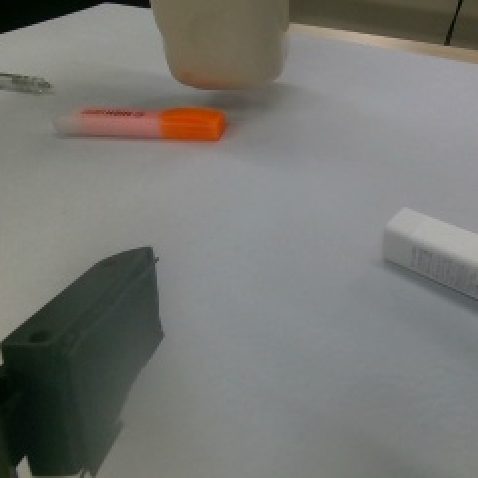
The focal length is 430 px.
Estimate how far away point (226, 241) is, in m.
0.215
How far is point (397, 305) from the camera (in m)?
0.181
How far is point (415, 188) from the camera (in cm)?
24.4
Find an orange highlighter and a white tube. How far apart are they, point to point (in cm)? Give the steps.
Orange highlighter: at (144, 124), depth ≈ 29.1 cm
White tube: at (455, 261), depth ≈ 17.4 cm
Difference across the image ≈ 18.9 cm
Depth difference = 29.1 - 17.4 = 11.7 cm
Total distance = √(difference across the image² + depth difference²) = √(18.9² + 11.7²) = 22.2 cm
